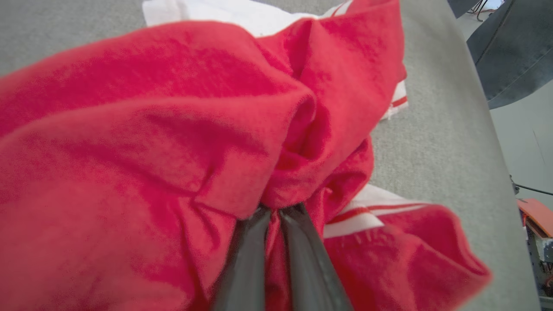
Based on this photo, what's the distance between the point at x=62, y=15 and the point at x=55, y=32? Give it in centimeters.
1.4cm.
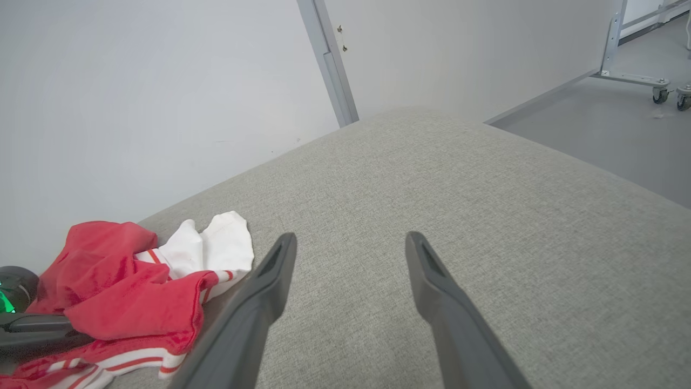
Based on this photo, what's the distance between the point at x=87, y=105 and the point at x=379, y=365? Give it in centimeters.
57.1cm.
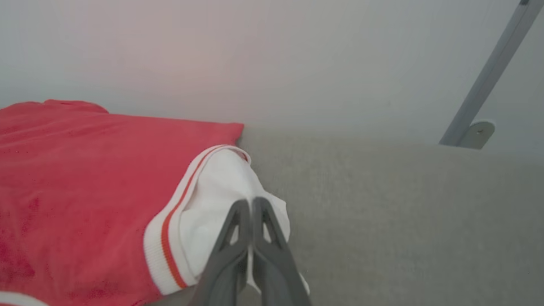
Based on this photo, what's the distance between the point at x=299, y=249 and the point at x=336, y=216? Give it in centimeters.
4.6cm.
